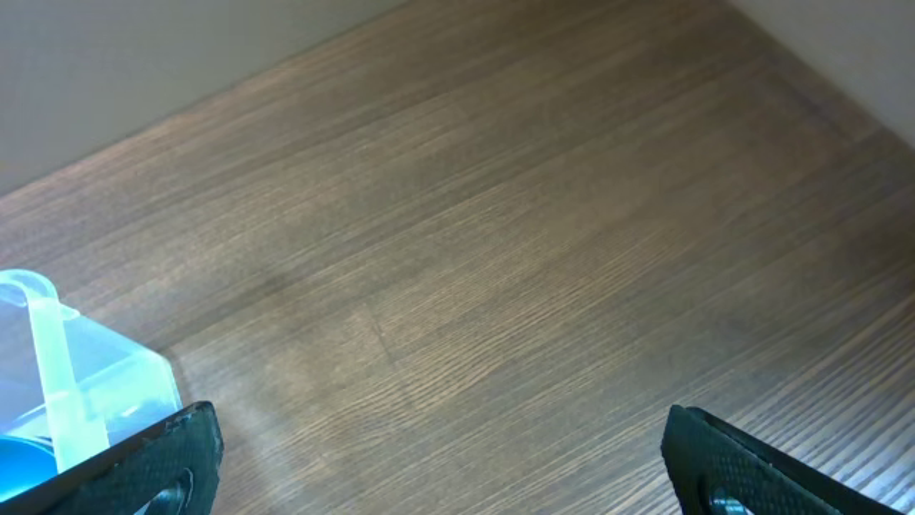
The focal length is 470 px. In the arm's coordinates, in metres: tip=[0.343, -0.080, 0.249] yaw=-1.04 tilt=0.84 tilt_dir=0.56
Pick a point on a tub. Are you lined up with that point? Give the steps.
Tub: pixel (59, 374)
Going straight down, the gripper lands at: (466, 449)
Gap right in the image ≈ -0.204 m
Gap up in the image ≈ 0.032 m
Image right, in the arm's axes = (cos(yaw), sin(yaw)) = (cos(-1.04), sin(-1.04)) = (0.506, -0.862)
Image up, in the arm's axes = (-sin(yaw), cos(yaw)) = (0.862, 0.506)
Move = gap right × image right + gap up × image up = -0.204 × (0.506, -0.862) + 0.032 × (0.862, 0.506) = (-0.076, 0.192) m
New position = tip + move = (0.343, -0.080) + (-0.076, 0.192) = (0.267, 0.112) m
Length of the move = √((-0.076)² + 0.192²) = 0.206 m
Lined up (within 0.02 m)? 0.206 ≥ 0.02, so no
